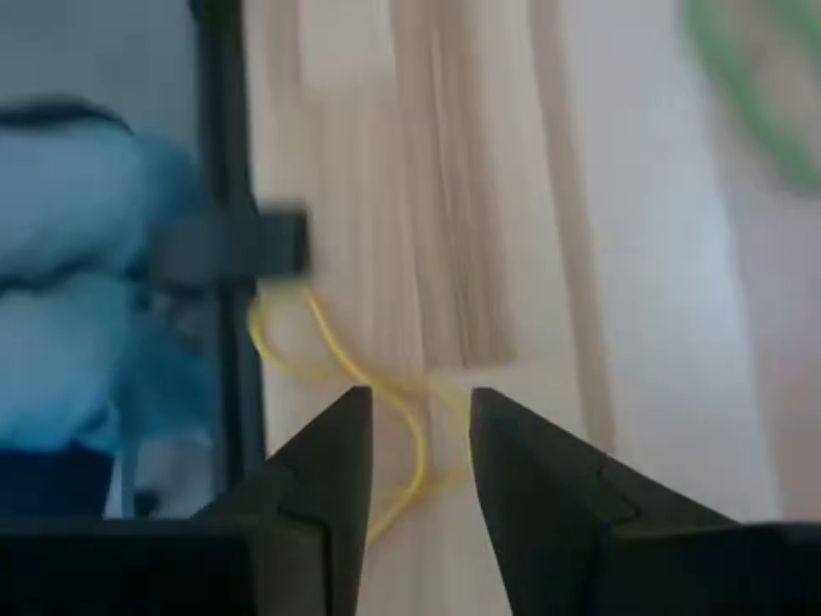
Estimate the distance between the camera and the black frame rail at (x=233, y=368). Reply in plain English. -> Looks like 19.0 cm.
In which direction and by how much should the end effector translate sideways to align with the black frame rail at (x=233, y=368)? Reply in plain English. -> It comes to 5.8 cm left.
